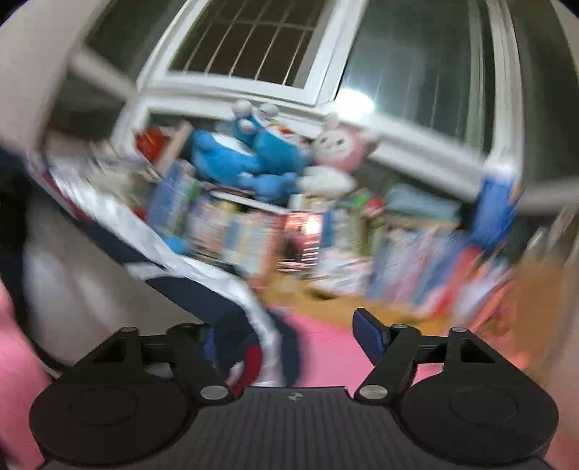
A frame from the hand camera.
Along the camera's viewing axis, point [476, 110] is 0.770 metres out.
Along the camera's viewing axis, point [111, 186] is 0.588 metres out.
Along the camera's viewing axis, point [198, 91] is 0.786 metres out.
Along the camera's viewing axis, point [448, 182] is 0.759 metres out.
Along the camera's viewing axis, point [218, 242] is 0.682 metres out.
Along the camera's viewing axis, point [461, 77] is 0.770 metres out.
